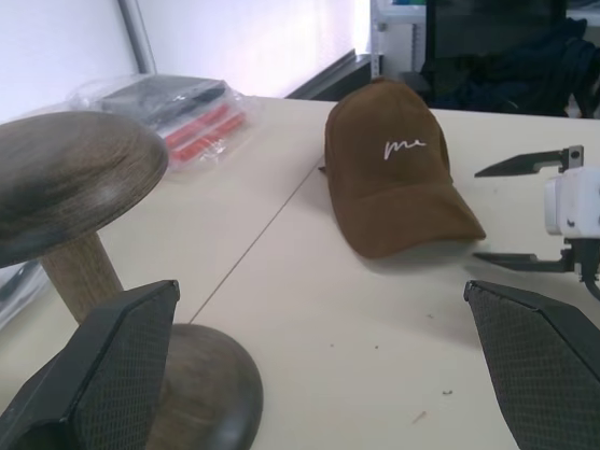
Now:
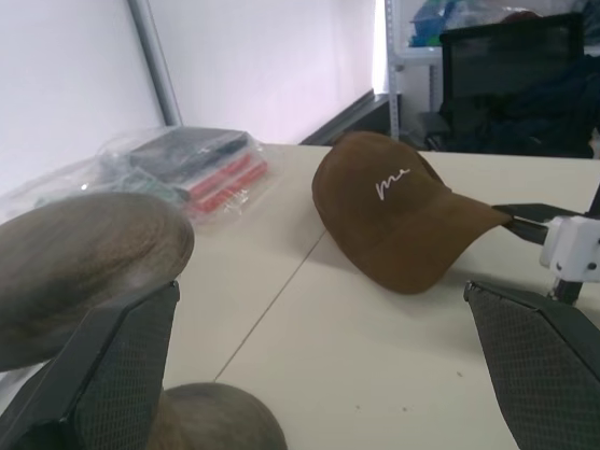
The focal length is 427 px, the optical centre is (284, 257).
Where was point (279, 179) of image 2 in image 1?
[257, 130]
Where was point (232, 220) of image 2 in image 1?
[208, 169]
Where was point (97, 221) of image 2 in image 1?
[66, 133]
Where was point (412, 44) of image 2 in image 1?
[395, 2]
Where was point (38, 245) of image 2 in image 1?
[3, 154]
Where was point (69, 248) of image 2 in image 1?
[37, 156]
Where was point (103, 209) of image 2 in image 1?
[73, 124]
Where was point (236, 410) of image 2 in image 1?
[212, 348]
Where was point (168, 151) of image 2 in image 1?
[142, 98]
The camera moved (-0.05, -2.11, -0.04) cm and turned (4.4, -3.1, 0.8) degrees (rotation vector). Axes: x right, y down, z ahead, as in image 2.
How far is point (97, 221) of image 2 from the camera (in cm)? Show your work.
In image 1: (66, 133)
Lens distortion: small
Without the rotation = (66, 133) rotated by (-4.4, 3.1, -0.8) degrees = (97, 173)
Shift in y = 173 − 221 = -48 px
Pixels from centre = 173 − 257 = -84 px
Depth = (focal length × move down − pixels from centre × move ahead) ÷ shift = (427 × (-2.11) − (-84) × (-0.04)) ÷ (-48) = (-900.97 − 3.36) ÷ (-48) = -904.33 ÷ (-48) = 18.8 cm
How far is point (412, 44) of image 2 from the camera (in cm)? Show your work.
In image 1: (395, 2)
Lens distortion: small
Without the rotation = (395, 2) rotated by (-4.4, 3.1, -0.8) degrees = (412, 40)
Shift in y = 40 − 44 = -4 px, too small to triangulate
Depth by eye ≈ 159.8 cm
